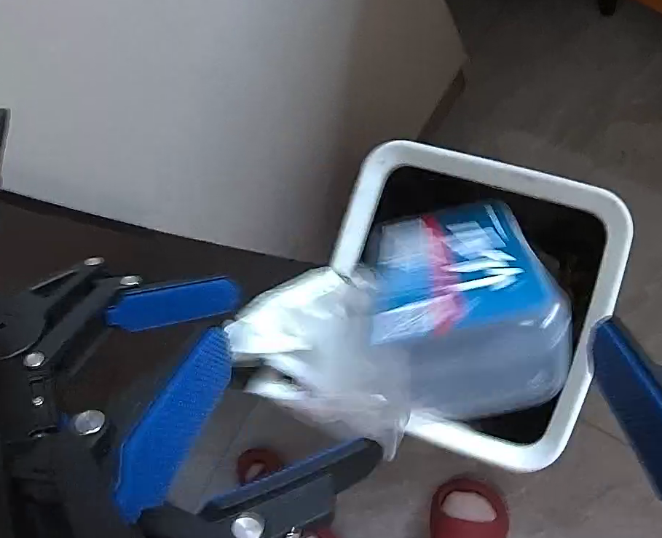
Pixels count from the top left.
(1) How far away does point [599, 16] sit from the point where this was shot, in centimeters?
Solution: 50.8 centimetres from the camera.
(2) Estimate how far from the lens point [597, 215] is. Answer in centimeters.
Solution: Maybe 26.5 centimetres.
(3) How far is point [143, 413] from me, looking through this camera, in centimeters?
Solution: 8.2 centimetres from the camera.
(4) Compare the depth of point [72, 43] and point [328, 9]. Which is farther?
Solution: Point [328, 9] is more distant.
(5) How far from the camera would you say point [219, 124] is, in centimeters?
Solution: About 30.2 centimetres.
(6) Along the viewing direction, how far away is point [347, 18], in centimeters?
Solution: Approximately 32.6 centimetres.
